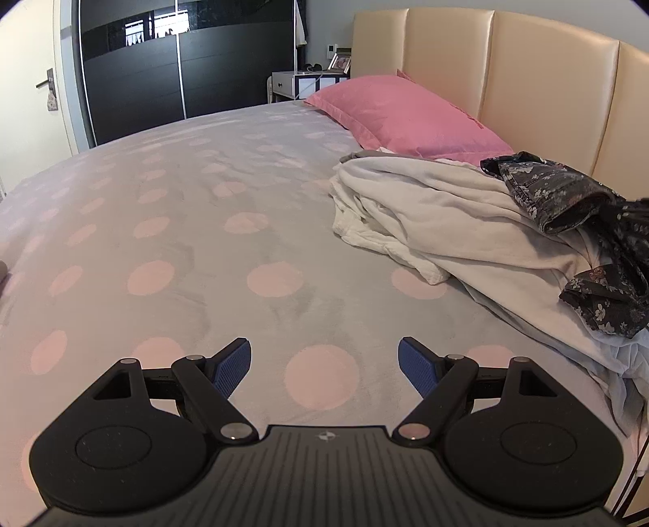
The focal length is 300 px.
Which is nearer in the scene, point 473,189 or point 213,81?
point 473,189

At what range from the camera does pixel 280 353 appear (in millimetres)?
285

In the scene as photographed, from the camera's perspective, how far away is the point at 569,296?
281 millimetres

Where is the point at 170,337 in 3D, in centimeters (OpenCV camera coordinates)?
(-16.7, 7.1, 28.1)

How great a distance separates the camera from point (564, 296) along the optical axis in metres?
0.29

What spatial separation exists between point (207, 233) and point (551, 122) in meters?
1.04

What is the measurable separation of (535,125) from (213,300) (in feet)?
3.57

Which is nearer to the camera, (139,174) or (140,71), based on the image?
(139,174)

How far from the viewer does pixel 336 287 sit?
352 millimetres

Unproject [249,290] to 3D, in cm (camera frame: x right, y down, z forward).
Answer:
(-9.2, 2.4, 34.1)

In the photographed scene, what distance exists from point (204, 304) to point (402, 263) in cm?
25.0

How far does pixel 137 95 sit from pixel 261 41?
3.114 feet

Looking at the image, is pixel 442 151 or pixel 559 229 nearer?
pixel 559 229

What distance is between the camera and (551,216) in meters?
0.28

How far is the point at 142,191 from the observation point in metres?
0.52

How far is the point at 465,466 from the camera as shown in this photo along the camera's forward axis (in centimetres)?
4.6

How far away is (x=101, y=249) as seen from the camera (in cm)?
38.4

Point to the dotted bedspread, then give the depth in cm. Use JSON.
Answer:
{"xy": [183, 227], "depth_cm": 42.2}
